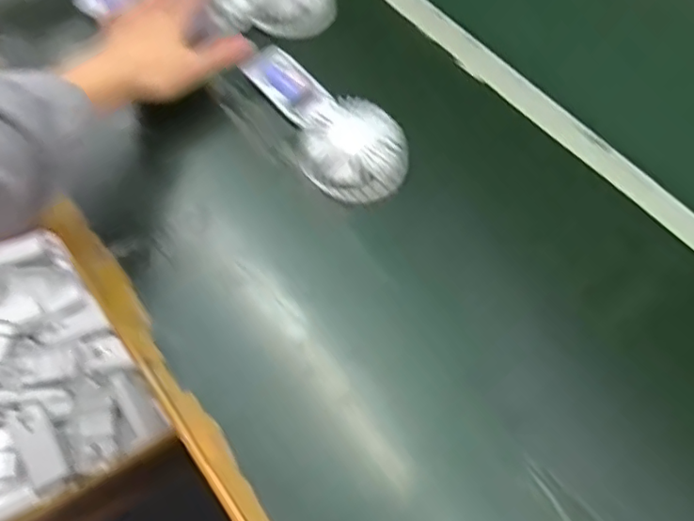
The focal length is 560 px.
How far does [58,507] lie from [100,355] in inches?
6.74

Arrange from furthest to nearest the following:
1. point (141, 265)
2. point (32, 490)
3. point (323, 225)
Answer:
1. point (32, 490)
2. point (323, 225)
3. point (141, 265)

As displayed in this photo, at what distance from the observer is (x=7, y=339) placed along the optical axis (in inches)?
27.84

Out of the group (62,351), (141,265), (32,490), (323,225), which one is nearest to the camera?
(141,265)

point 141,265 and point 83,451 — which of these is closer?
point 141,265

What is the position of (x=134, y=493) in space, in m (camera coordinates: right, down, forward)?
(-0.221, 0.242, 0.582)

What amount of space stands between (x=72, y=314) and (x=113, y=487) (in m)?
0.245

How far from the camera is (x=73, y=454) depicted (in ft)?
2.231

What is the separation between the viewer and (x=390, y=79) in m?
0.599

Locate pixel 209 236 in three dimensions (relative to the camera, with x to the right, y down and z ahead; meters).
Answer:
(-0.123, -0.021, 0.499)

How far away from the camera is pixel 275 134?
1.797 feet

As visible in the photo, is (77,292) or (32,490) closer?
(32,490)

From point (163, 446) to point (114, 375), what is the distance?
5.31 inches

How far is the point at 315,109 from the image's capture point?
0.506 metres

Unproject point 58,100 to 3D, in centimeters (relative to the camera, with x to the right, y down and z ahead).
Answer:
(-21.5, -12.0, 41.8)

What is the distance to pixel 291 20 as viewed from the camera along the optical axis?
57.5 centimetres

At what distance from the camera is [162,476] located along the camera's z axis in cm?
58.7

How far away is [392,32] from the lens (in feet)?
1.970

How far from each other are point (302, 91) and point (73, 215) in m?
0.232

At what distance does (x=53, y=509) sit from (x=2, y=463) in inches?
4.23

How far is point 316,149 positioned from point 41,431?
1.609 feet

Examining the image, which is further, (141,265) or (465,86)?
(465,86)

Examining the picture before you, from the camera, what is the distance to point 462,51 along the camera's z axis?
56.9 centimetres
